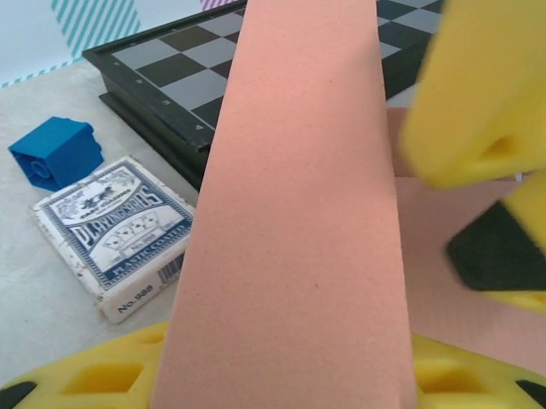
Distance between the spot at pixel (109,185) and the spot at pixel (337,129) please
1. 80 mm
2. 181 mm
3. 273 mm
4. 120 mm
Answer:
2
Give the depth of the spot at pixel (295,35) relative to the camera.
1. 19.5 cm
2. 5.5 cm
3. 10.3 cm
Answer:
3
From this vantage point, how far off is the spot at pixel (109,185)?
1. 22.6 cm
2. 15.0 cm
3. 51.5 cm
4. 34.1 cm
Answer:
1
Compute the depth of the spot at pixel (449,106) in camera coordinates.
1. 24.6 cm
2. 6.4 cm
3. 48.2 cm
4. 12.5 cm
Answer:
2
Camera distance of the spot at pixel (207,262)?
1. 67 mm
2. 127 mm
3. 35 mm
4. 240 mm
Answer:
1
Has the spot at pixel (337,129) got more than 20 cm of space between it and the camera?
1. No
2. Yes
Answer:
1
